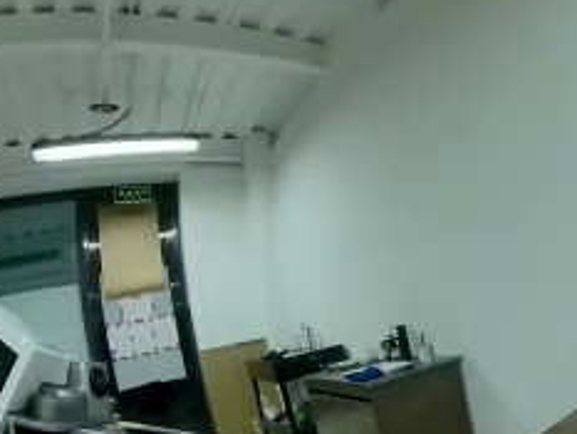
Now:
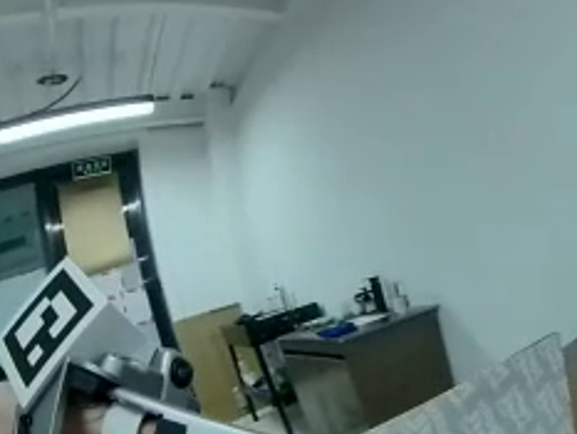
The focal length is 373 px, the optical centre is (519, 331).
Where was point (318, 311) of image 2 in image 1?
[344, 353]
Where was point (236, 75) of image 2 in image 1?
[277, 122]
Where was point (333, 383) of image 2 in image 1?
[355, 424]
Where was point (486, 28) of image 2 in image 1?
[518, 101]
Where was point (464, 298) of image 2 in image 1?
[486, 352]
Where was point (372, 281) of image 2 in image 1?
[399, 329]
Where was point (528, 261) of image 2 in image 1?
[550, 320]
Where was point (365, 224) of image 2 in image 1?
[395, 275]
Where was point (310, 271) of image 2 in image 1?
[338, 315]
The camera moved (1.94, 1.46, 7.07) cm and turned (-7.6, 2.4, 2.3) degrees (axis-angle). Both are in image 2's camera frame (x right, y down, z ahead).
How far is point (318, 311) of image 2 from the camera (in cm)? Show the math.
Match in image 1: (344, 353)
Lens distortion: too large to triangulate
Depth by eye ~ 223.4 cm
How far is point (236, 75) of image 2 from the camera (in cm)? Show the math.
Match in image 1: (277, 122)
Lens distortion: too large to triangulate
Depth by eye ~ 226.3 cm
